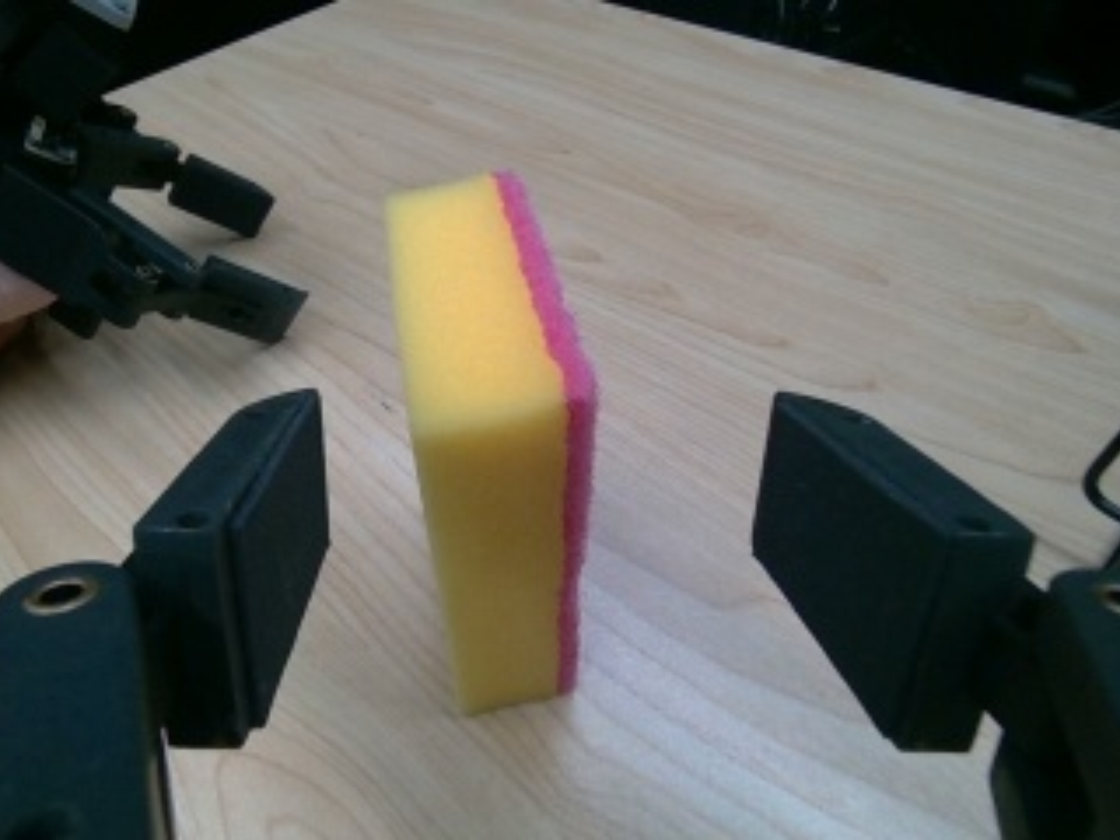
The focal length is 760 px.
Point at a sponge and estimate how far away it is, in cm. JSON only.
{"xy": [491, 421], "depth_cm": 11.4}
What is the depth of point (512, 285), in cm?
13.1
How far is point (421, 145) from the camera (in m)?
0.400
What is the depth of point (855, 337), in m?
0.275
